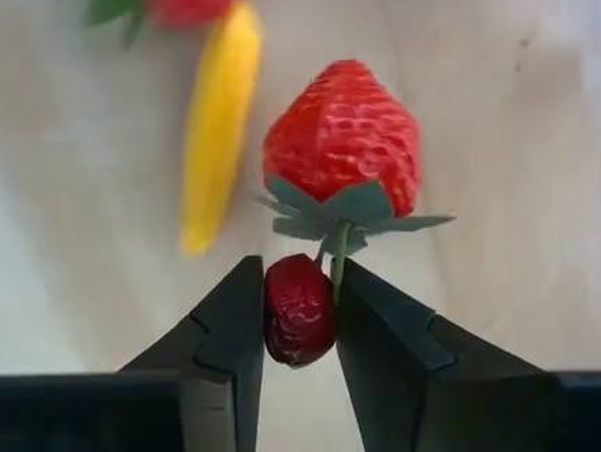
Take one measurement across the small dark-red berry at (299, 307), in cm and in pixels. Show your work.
Real size ~ 2.3 cm
Edges: (299, 253), (299, 367)
Apparent size = 367 - 253 = 114 px
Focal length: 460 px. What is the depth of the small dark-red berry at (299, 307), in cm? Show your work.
Distance from the camera = focal length * real size / apparent size = 460 * 2.3 / 114 = 9.3 cm
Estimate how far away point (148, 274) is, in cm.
13.5
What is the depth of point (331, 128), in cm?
8.4
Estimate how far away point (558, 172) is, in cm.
12.1
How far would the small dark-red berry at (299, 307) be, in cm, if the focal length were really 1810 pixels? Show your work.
Distance from the camera = focal length * real size / apparent size = 1810 * 2.3 / 114 = 36.5 cm
